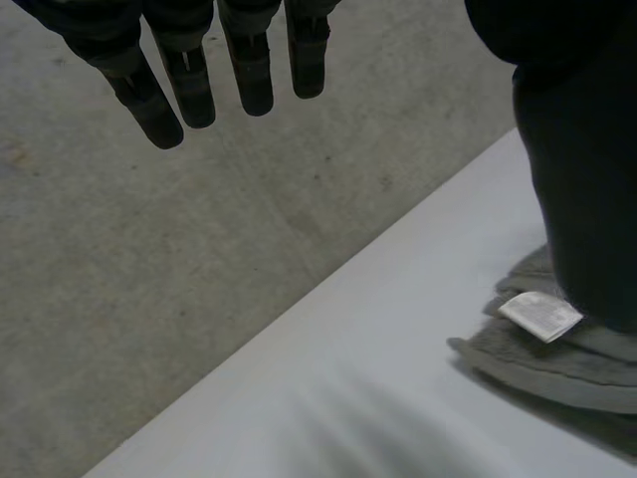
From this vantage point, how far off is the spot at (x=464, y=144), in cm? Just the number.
79.2

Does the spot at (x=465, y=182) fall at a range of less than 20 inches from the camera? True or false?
false

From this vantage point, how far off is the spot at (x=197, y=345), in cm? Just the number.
60.3

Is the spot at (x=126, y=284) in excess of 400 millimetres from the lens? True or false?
true

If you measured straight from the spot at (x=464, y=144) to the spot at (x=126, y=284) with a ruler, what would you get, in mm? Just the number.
670

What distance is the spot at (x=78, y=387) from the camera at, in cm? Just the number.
54.4

